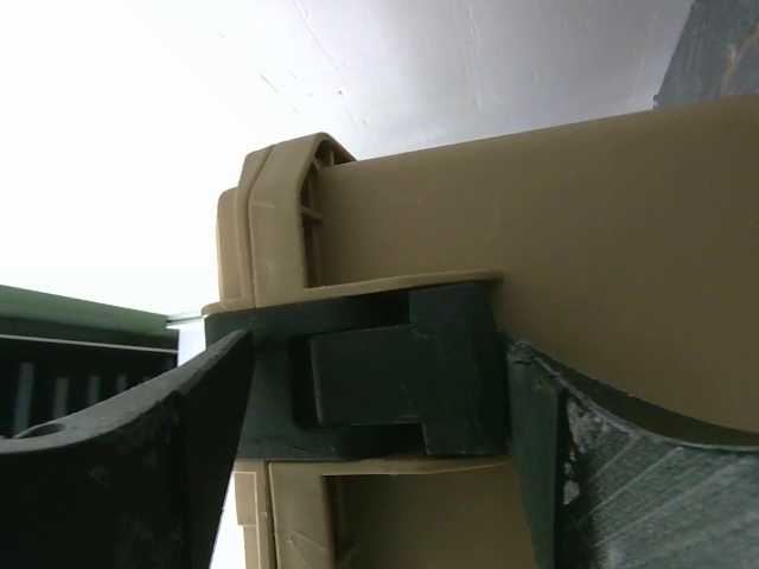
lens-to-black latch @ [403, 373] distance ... 5.3 in
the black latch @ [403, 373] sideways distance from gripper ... Right: 0.4 in
